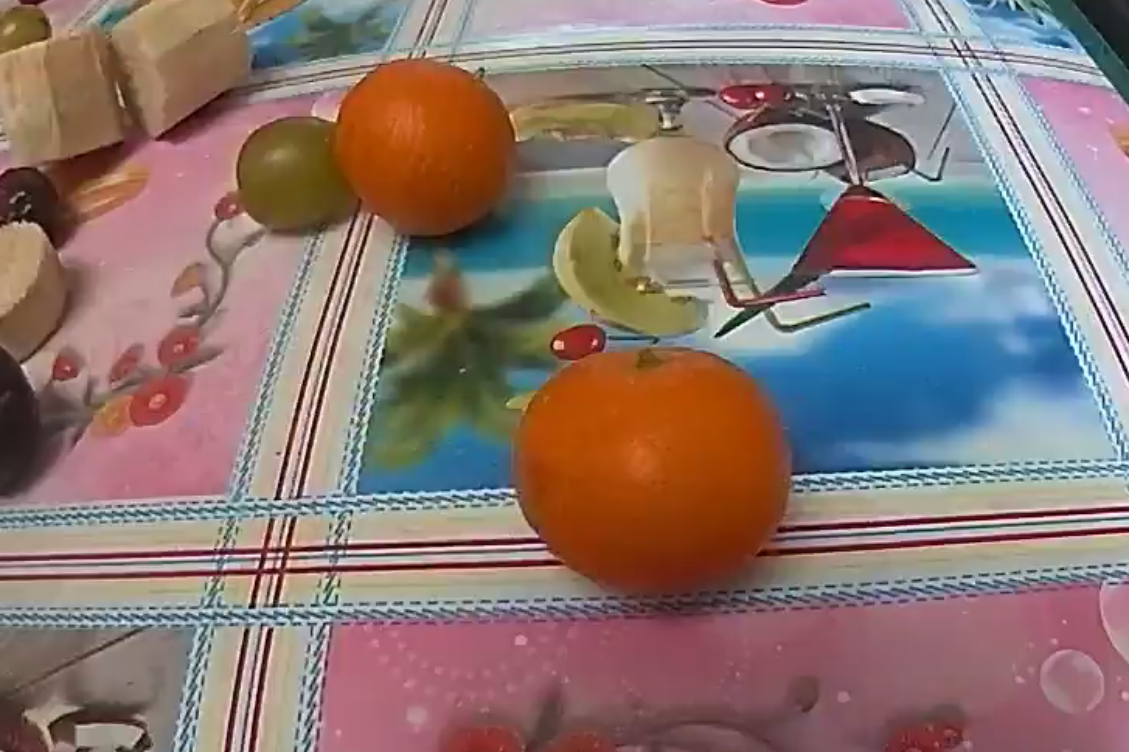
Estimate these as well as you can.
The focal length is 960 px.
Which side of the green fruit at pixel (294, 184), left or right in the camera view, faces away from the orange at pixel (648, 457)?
Left
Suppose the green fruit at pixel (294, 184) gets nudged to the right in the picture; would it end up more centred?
Yes
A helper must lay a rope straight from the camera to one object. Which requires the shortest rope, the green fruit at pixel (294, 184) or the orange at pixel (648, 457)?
The orange
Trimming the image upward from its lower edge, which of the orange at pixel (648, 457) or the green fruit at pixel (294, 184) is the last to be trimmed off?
The green fruit
